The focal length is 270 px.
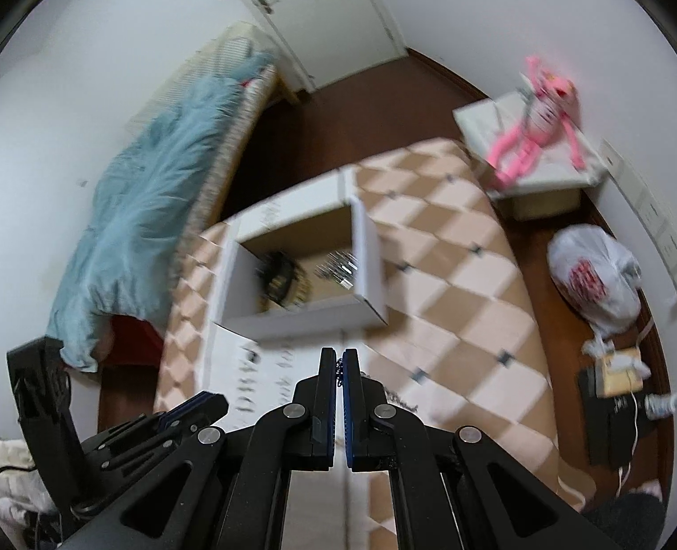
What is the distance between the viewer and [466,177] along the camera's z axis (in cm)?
32.1

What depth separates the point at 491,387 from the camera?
199mm

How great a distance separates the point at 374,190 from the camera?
381 millimetres

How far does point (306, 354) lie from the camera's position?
0.986 feet

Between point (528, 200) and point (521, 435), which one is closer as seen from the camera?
point (521, 435)

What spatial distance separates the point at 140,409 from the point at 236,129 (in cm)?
151.4

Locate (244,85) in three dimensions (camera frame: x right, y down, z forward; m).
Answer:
(-0.553, -1.138, 1.279)

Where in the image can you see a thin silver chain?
[339,373]

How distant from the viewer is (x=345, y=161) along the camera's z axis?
4.001 feet

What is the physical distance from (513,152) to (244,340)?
78.4 cm

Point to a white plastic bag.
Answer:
[594, 273]

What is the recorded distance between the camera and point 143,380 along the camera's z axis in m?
1.184

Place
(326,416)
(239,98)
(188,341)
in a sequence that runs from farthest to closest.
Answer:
(239,98) > (188,341) > (326,416)

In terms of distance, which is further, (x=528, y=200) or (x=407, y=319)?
(x=528, y=200)

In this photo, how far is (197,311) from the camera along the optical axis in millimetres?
433

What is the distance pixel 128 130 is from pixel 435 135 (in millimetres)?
2653

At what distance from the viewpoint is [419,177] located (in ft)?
1.171

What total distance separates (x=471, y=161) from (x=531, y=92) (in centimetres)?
44.2

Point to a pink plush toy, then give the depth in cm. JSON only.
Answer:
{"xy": [536, 118], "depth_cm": 50.1}

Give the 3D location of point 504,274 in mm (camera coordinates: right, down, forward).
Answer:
(168, -2, 242)
